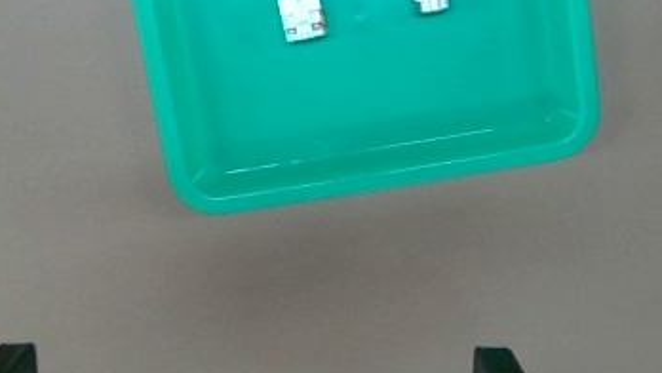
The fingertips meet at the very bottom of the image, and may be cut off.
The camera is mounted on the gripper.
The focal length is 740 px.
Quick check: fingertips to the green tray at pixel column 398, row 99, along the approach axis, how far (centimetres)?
42.3 cm

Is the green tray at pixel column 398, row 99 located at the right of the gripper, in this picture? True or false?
true

